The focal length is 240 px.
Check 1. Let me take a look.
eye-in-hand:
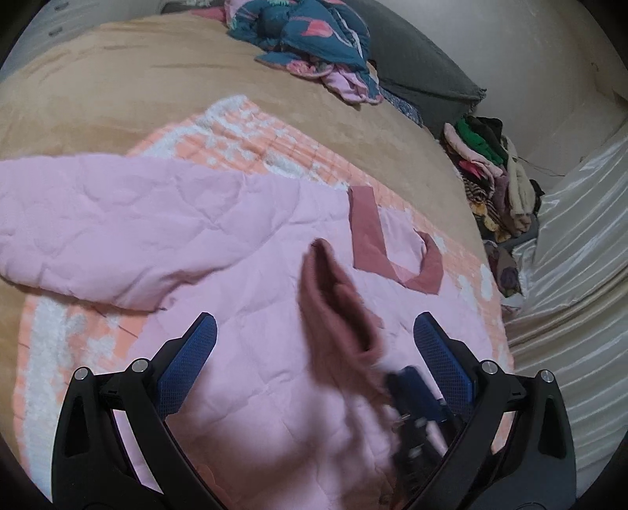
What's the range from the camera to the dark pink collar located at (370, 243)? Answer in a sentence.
The depth at the dark pink collar located at (370, 243) is 0.338 m.
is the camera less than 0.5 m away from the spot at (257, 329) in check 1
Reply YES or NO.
YES
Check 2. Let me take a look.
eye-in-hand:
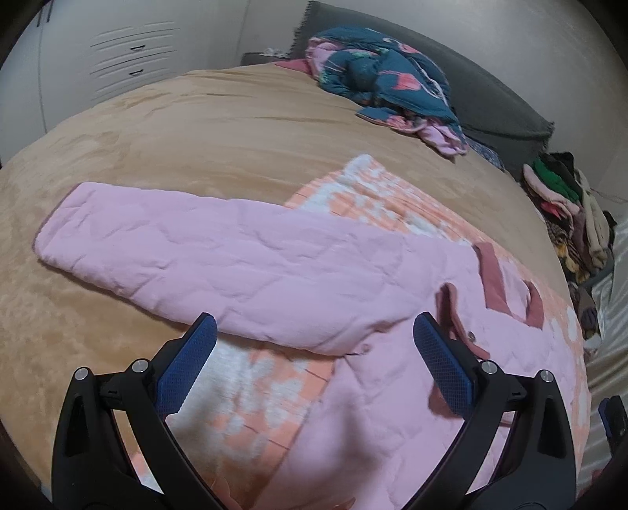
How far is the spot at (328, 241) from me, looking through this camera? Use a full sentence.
The distance between the camera and the spot at (328, 241) comes out to 0.277 m.
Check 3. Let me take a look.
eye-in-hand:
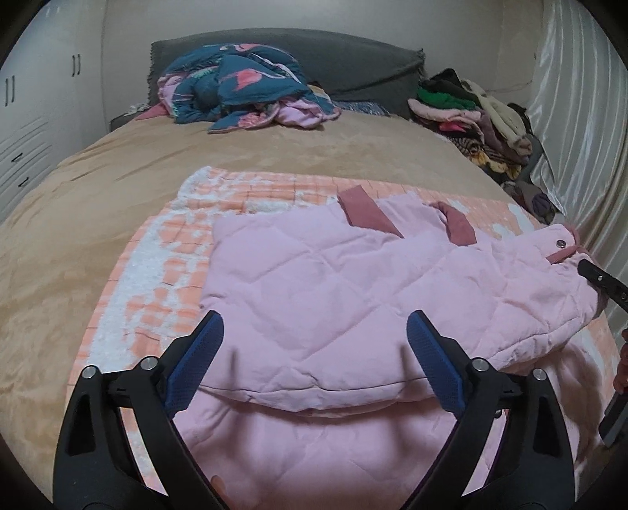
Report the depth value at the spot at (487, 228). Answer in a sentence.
The spot at (487, 228) appears at a camera distance of 0.445 m.
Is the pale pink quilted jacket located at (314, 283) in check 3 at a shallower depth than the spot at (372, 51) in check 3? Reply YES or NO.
YES
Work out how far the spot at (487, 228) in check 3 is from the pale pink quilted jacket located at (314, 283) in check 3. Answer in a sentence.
The segment joining the spot at (487, 228) in check 3 and the pale pink quilted jacket located at (314, 283) in check 3 has a length of 0.479 m.
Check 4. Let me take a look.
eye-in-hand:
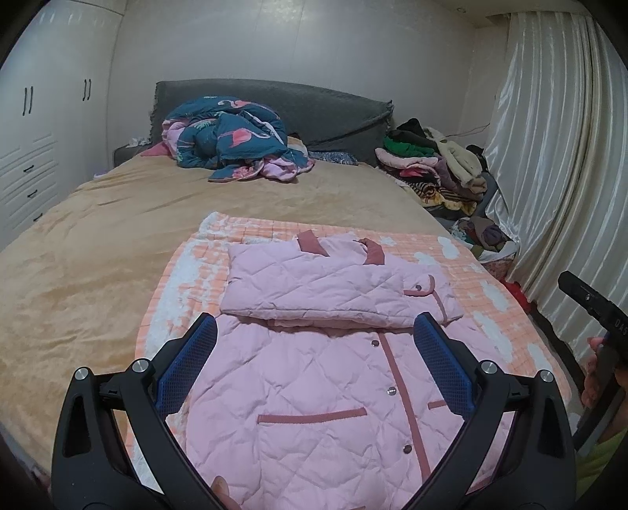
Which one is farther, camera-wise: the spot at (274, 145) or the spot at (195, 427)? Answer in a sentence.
From the camera's viewpoint, the farther of the spot at (274, 145) and the spot at (195, 427) is the spot at (274, 145).
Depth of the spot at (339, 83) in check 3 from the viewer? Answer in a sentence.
The estimated depth of the spot at (339, 83) in check 3 from the camera is 1.438 m.
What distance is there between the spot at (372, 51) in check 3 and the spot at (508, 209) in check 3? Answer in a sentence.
The 3D distance between the spot at (372, 51) in check 3 and the spot at (508, 209) in check 3 comes to 1.572 m.
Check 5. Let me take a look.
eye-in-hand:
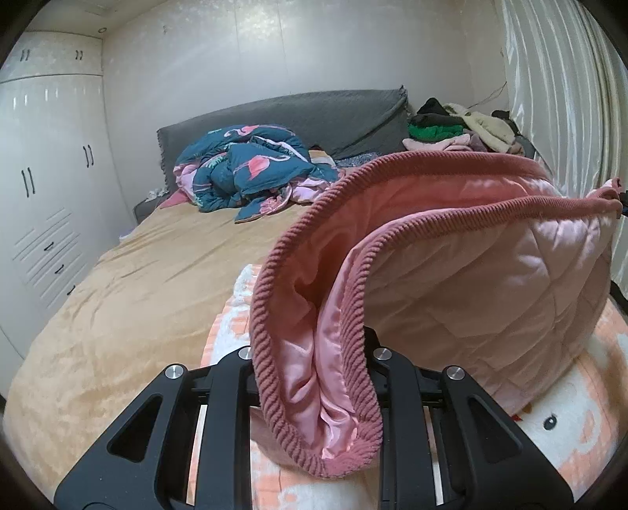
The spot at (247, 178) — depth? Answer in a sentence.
From where the picture was taken, the spot at (247, 178) is about 1.025 m away.
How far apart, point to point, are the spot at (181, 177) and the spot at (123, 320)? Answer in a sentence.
Taking depth into account, the spot at (181, 177) and the spot at (123, 320) are 1.170 m apart.
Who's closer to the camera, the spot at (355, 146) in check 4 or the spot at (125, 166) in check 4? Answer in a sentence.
For the spot at (355, 146) in check 4 versus the spot at (125, 166) in check 4, closer to the camera is the spot at (125, 166) in check 4.
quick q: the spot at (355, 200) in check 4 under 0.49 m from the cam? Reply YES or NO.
NO
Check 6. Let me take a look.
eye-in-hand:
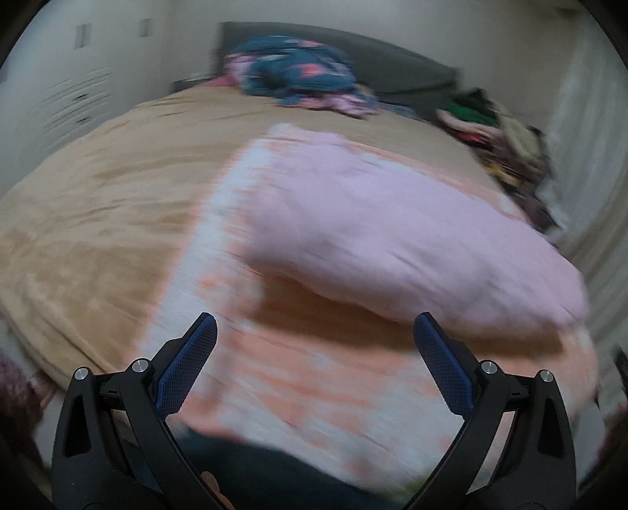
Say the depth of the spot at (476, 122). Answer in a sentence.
Measured from the camera, the spot at (476, 122) is 1.330 m away.
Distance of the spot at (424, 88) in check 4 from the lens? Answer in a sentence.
Measured from the camera, the spot at (424, 88) in check 4 is 1.886 m away.
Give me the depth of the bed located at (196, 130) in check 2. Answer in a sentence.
The camera is separated from the bed located at (196, 130) in check 2 by 0.444 m.
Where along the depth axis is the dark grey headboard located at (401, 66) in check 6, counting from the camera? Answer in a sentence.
The dark grey headboard located at (401, 66) in check 6 is at a depth of 1.503 m.
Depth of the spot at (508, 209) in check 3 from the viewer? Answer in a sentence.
The estimated depth of the spot at (508, 209) in check 3 from the camera is 0.559 m.
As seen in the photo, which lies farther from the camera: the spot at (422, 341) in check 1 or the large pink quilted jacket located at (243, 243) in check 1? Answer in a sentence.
From the camera's viewpoint, the farther of the spot at (422, 341) in check 1 and the large pink quilted jacket located at (243, 243) in check 1 is the large pink quilted jacket located at (243, 243) in check 1.
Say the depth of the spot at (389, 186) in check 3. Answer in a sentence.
The distance between the lens and the spot at (389, 186) in check 3 is 0.505 m.
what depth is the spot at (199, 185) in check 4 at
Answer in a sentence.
The depth of the spot at (199, 185) in check 4 is 0.980 m.
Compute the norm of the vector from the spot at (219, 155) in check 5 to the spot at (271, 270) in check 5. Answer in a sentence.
A string stretched from the spot at (219, 155) in check 5 to the spot at (271, 270) in check 5 would measure 1.389 m.
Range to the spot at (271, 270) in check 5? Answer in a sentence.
From the lens, the spot at (271, 270) in check 5 is about 0.085 m away.
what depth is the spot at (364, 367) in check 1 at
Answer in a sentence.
The distance between the lens and the spot at (364, 367) in check 1 is 0.188 m.
